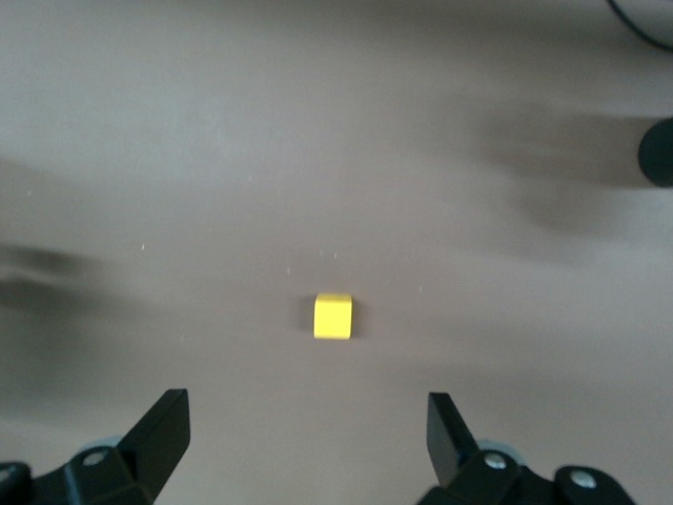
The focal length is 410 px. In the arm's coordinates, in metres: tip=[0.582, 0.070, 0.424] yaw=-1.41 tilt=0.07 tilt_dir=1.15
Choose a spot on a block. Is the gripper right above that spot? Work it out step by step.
Block: pixel (333, 317)
Spot straight below the gripper: (347, 272)
Offset right in the picture ≈ -0.017 m
Offset up in the picture ≈ -0.054 m
Picture right, in the arm's axes = (cos(yaw), sin(yaw)) = (cos(-1.41), sin(-1.41)) = (0.160, -0.987)
Picture up, in the arm's axes = (-sin(yaw), cos(yaw)) = (0.987, 0.160)
Move = offset right * picture right + offset up * picture up = -0.017 * (0.160, -0.987) + (-0.054) * (0.987, 0.160) = (-0.056, 0.008) m
New position = tip + move = (0.582, 0.070) + (-0.056, 0.008) = (0.526, 0.078) m
Length of the move = sqrt((-0.056)^2 + 0.008^2) = 0.057 m
Lined up (within 0.02 m)? 0.057 >= 0.02, so no
